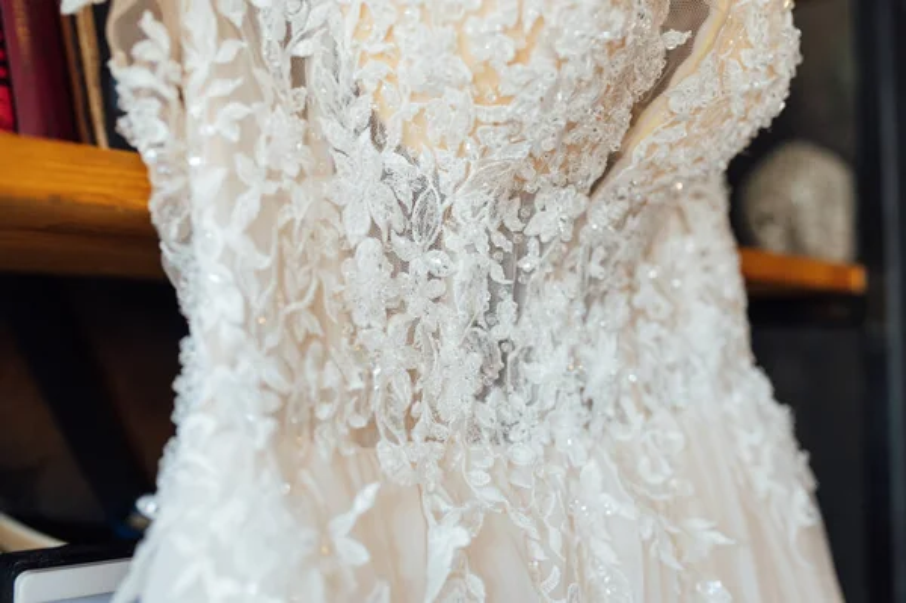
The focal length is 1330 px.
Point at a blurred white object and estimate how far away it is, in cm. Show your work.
Position in the image: (802, 203)
Endpoints: (764, 159), (850, 260)
Size in pixels = √((850 - 764)² + (260 - 159)²) = 133 px
Real size ≈ 16.0 cm
Distance from the camera = focal length · real size / size in pixels = 1330 · 16.0 / 133 = 160.0 cm
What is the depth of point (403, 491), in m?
0.926
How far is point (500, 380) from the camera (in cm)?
97.4
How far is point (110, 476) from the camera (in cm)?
119.7
